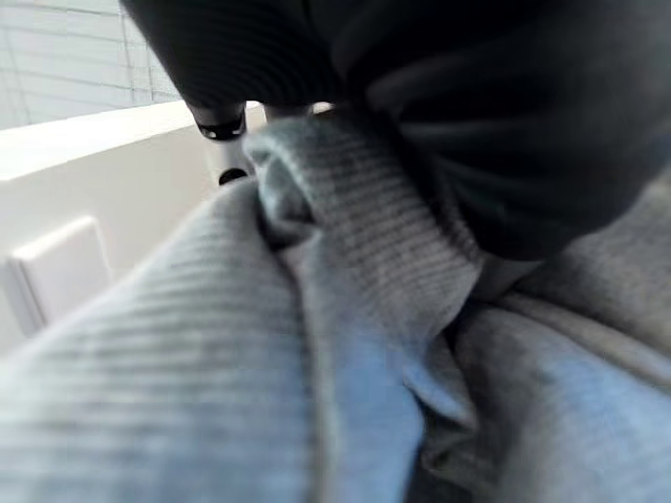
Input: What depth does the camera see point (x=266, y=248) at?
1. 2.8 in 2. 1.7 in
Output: 1
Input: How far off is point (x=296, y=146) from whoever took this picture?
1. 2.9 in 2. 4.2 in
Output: 1
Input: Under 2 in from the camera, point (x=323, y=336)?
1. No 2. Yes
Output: 1
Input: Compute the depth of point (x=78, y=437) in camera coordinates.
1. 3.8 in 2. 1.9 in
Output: 2
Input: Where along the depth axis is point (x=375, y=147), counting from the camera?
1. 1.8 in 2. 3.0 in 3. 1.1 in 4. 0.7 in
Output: 2
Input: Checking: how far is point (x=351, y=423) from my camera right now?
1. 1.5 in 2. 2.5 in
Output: 2
